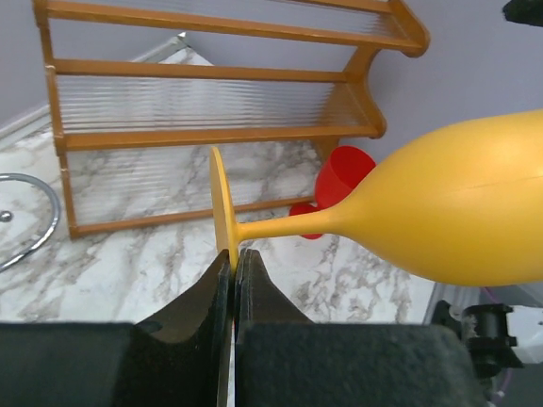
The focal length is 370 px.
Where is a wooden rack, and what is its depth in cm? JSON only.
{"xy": [404, 35], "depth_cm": 54.3}
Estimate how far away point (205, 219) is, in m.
0.605
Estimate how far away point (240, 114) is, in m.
0.716
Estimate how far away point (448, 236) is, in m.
0.146
